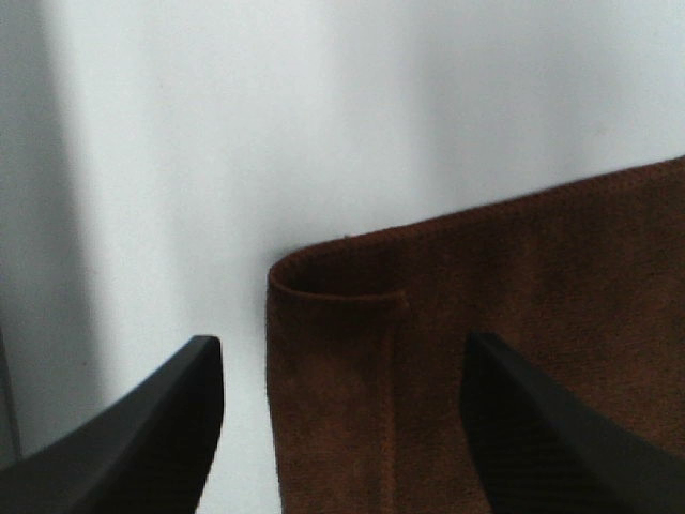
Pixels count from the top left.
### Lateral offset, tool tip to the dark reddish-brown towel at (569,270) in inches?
2.7 to the right

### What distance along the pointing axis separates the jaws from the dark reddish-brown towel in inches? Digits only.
1.6

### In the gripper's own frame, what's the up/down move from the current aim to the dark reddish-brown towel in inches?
0.3 up

